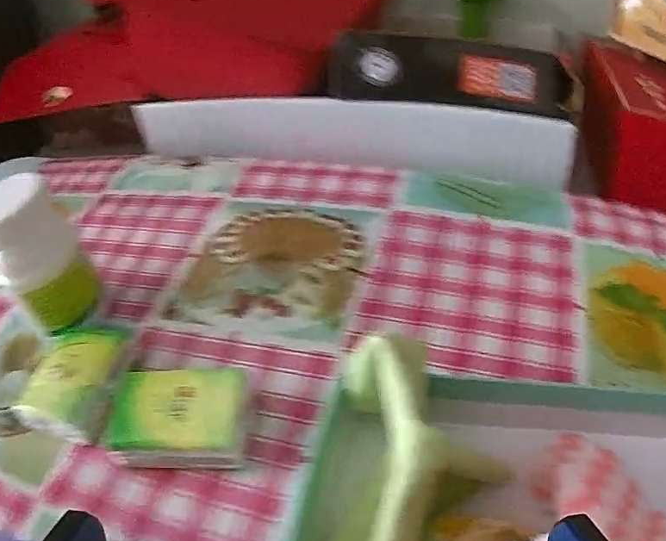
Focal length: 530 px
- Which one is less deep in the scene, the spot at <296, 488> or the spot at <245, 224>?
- The spot at <296, 488>.
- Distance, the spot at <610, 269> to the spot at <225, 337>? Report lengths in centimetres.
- Approximately 23.6 cm.
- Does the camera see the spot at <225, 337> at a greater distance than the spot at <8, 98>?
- No.
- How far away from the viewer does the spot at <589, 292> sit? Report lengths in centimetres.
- Approximately 28.7 cm.
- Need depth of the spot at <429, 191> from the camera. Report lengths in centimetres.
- Approximately 36.6 cm.
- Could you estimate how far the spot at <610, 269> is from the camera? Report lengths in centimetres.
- Approximately 29.8 cm.
